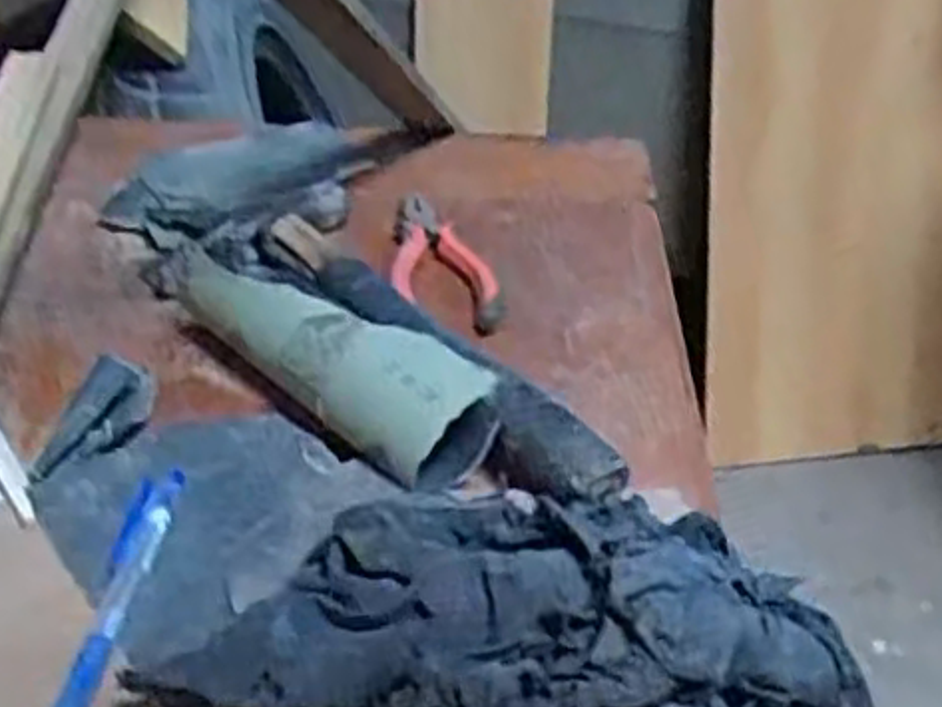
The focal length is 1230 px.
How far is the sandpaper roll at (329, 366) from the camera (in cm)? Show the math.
Opposite edges: (177, 251), (444, 438)
Physical span parallel to the image plane ~ 14.2 cm
Span in the image = sqrt((444 - 177)**2 + (438 - 251)**2) = 326 px
Depth = focal length * physical span / span in the image = 1230 * 14.2 / 326 = 53.6 cm
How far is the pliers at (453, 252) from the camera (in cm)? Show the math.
Opposite edges: (395, 217), (498, 325)
Physical span parallel to the image plane ~ 7.7 cm
Span in the image = sqrt((498 - 395)**2 + (325 - 217)**2) = 149 px
Depth = focal length * physical span / span in the image = 1230 * 7.7 / 149 = 63.6 cm
